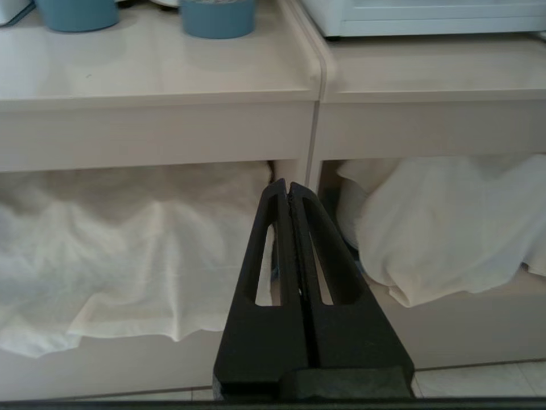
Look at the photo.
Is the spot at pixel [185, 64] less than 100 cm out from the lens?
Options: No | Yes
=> Yes
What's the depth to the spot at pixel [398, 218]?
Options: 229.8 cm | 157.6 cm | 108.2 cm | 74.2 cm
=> 74.2 cm
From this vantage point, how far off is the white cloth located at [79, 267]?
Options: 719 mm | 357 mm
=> 719 mm
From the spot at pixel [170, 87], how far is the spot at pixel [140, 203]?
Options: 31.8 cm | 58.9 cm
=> 31.8 cm
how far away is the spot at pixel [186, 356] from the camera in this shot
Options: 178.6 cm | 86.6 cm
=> 86.6 cm
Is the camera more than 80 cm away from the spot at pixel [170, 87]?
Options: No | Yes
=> No
